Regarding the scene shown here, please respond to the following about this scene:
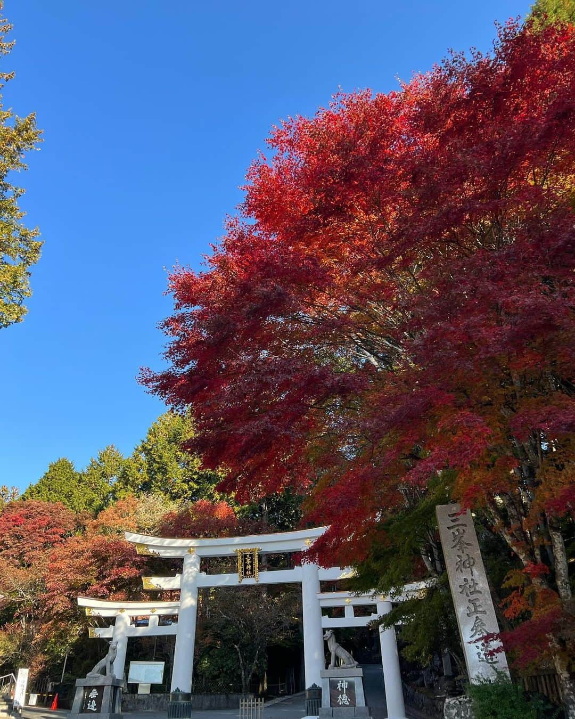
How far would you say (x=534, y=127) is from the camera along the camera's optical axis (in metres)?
6.18

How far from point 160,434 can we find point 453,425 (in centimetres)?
3240

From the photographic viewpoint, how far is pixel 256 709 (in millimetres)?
17344

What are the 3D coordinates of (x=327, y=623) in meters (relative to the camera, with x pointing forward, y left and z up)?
(17.61, -1.44, -9.48)

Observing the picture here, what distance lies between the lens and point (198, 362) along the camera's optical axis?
888 centimetres

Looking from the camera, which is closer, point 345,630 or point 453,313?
point 453,313

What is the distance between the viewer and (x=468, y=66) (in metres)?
7.57

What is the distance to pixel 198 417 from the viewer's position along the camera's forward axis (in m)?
8.60

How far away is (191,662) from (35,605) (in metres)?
11.4

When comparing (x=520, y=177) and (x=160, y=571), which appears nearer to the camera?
(x=520, y=177)

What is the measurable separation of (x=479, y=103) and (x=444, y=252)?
7.54ft

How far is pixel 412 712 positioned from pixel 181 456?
72.1 feet

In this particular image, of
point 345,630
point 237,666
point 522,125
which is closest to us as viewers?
point 522,125

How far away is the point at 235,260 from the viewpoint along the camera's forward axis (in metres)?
9.81

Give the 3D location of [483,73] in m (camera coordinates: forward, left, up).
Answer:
(7.53, -3.00, 4.39)

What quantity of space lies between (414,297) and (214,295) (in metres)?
3.89

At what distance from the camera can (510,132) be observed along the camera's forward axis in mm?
6379

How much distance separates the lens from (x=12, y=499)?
37.2m

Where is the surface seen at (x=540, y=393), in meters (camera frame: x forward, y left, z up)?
(6.61, -3.41, -0.46)

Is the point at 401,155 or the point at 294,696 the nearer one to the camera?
the point at 401,155

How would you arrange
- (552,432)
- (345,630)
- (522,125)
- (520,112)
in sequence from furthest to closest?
(345,630) → (520,112) → (522,125) → (552,432)

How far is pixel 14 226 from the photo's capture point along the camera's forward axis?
489 inches

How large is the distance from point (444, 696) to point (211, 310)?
503 inches
